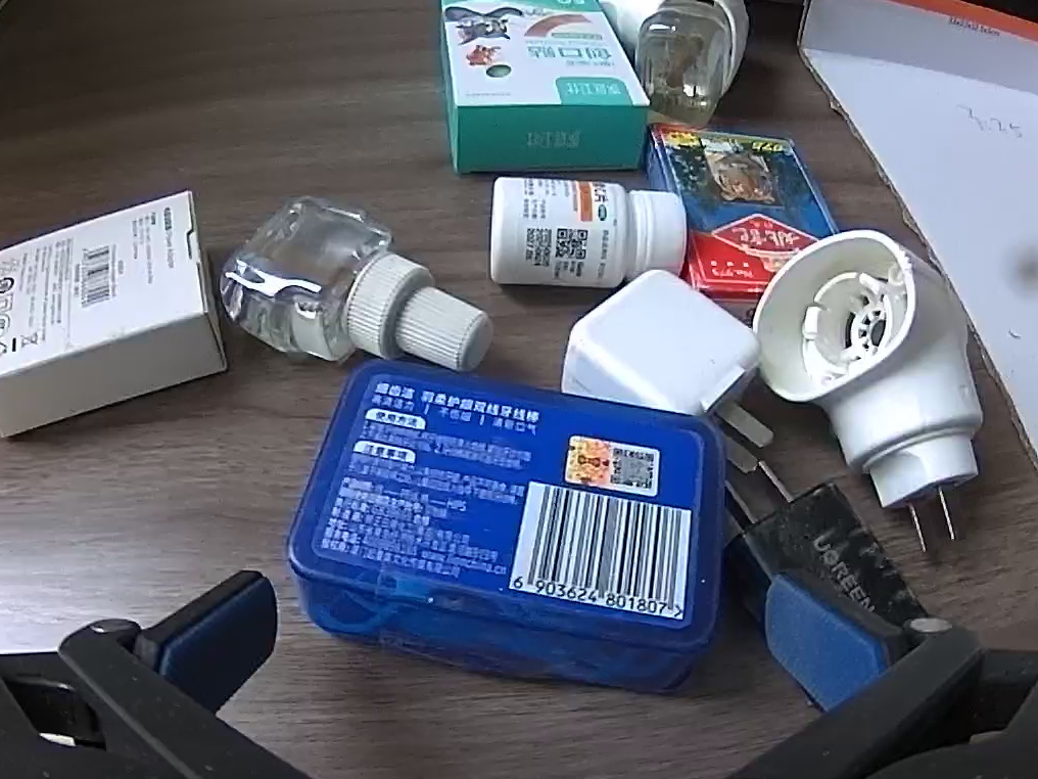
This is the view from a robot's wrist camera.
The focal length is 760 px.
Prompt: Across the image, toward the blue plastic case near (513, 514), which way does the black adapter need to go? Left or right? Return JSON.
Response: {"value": "left"}

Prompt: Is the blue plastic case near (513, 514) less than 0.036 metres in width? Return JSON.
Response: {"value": false}

